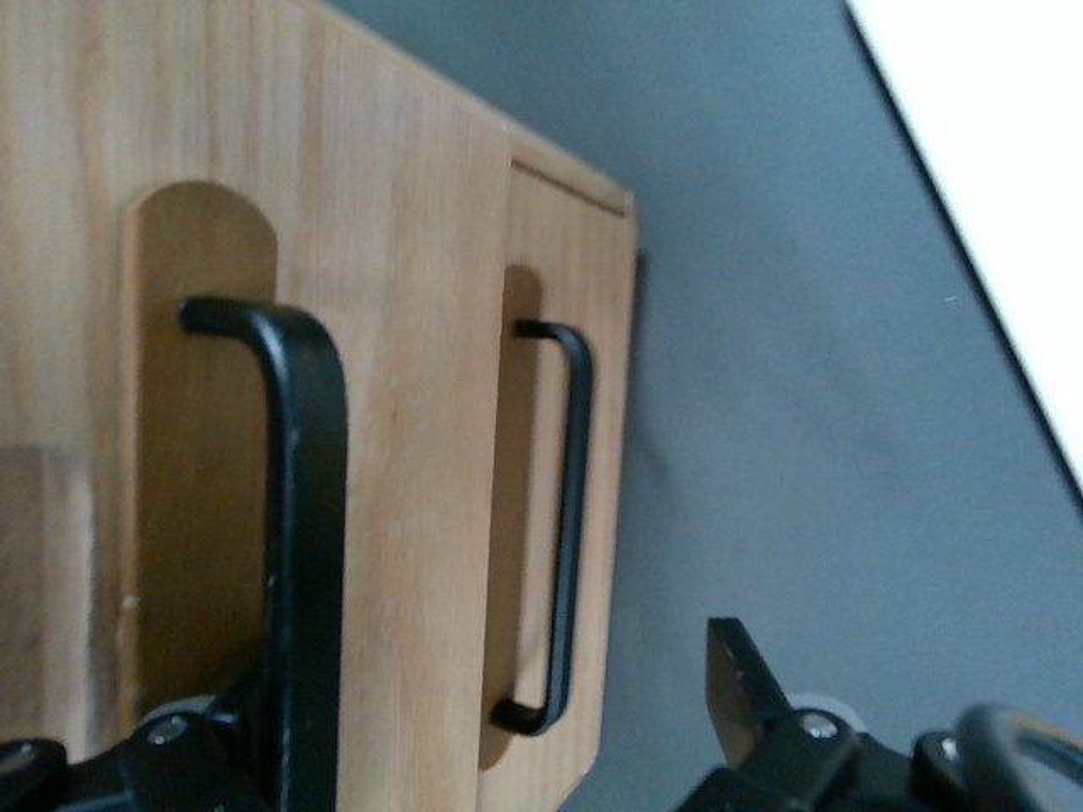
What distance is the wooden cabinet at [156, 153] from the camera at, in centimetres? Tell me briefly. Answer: About 12.5 cm.
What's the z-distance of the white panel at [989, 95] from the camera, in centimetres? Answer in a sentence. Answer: It's roughly 28.3 cm from the lens.
